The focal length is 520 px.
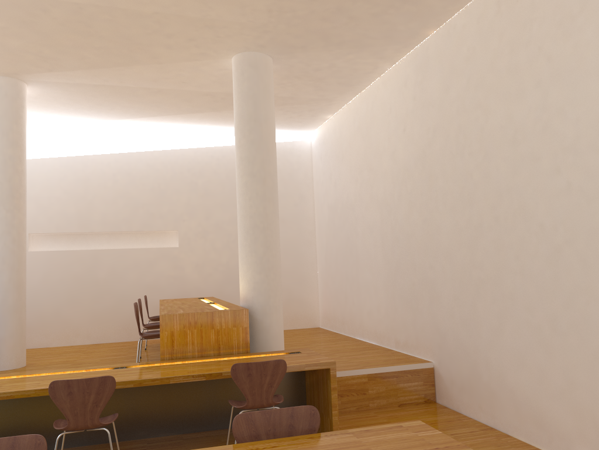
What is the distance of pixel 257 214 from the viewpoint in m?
5.13

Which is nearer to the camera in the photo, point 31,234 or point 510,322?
point 510,322

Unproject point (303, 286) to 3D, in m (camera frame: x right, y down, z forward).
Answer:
(0.07, 1.00, 8.50)

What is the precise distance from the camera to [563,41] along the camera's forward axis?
10.9 feet

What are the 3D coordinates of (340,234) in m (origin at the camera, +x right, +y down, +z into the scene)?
(0.59, 0.14, 7.48)

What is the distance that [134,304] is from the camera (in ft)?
15.7

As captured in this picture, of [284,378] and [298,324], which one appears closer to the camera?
[284,378]

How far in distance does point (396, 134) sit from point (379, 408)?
111 inches

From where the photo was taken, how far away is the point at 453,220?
181 inches

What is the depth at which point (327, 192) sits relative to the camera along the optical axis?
26.3 ft

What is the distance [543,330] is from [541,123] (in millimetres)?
1408

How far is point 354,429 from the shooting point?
2.23 m

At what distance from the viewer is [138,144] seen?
8155 mm

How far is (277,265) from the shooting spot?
5.18m

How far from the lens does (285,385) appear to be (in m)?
4.55

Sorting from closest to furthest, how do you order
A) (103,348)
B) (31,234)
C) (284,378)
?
(284,378)
(103,348)
(31,234)

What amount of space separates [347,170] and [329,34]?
2500 mm

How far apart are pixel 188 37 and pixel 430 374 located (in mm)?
3965

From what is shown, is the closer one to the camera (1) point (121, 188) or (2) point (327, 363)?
(2) point (327, 363)

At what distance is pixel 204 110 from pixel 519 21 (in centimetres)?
452

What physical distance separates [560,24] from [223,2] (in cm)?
259

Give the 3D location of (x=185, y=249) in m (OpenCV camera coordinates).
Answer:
(-1.78, 0.38, 8.06)

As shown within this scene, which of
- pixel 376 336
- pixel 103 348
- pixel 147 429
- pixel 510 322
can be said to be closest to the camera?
pixel 510 322
